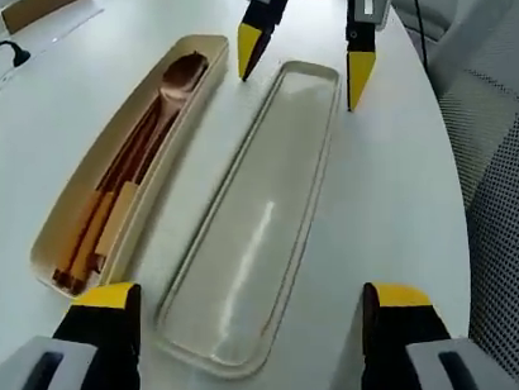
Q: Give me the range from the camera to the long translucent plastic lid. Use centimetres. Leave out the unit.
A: 14.4
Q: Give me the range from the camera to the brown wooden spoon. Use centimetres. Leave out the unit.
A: 19.1
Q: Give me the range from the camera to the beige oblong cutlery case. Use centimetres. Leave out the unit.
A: 11.8
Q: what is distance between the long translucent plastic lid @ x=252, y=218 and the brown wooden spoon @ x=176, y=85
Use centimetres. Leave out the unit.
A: 11.7
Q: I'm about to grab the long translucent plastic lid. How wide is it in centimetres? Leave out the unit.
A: 5.5
